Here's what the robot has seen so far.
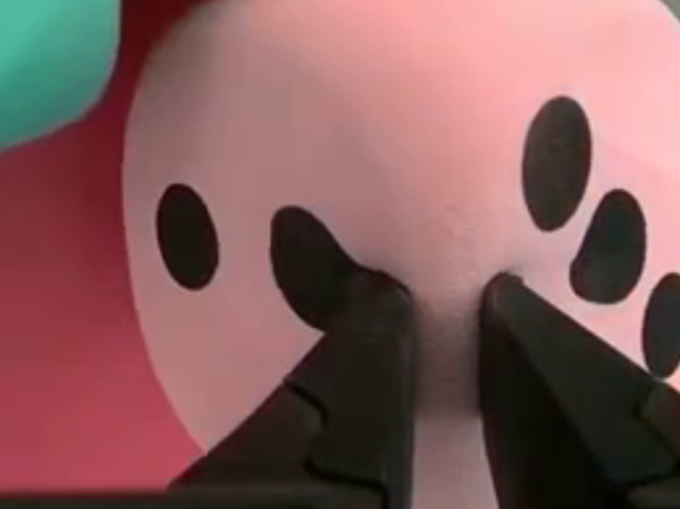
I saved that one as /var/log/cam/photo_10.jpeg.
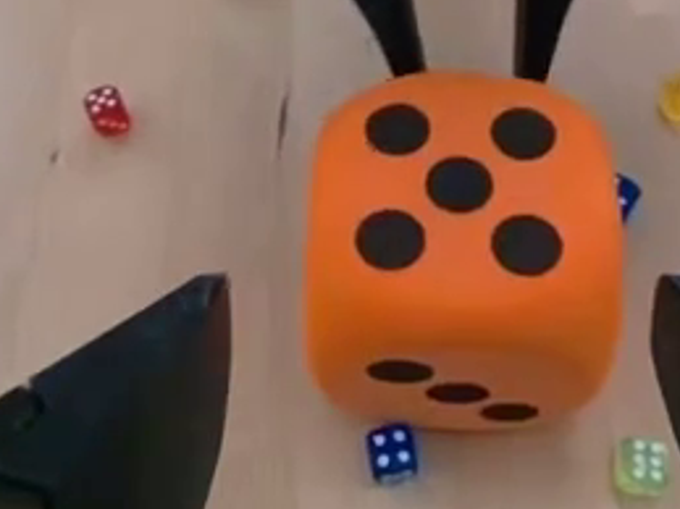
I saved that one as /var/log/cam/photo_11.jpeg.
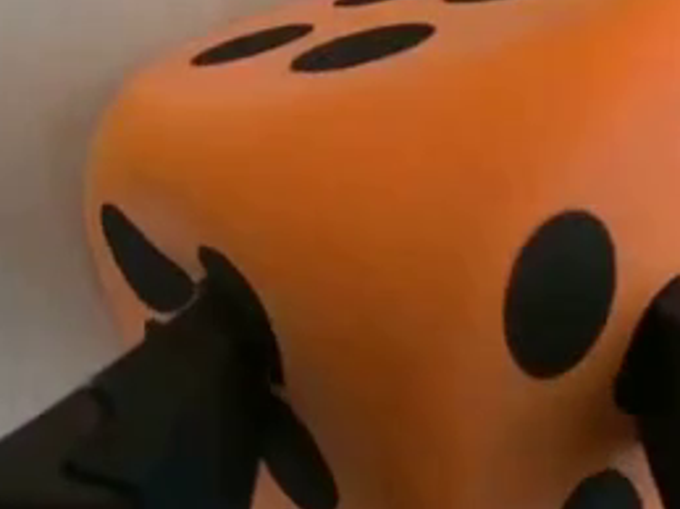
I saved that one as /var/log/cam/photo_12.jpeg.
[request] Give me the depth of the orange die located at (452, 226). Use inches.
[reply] Approx. 2.9 in
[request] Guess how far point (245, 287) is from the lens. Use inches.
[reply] Approx. 3.4 in
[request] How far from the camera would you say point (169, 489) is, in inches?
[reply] Approx. 2.7 in
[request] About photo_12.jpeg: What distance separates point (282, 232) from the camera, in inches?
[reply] Approx. 3.2 in
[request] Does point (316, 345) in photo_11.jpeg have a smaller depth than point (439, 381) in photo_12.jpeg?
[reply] No
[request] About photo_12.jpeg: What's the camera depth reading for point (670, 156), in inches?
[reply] Approx. 3.4 in
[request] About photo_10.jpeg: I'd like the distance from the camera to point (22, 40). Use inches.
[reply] Approx. 3.7 in
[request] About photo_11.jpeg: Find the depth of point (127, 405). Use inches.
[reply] Approx. 2.9 in
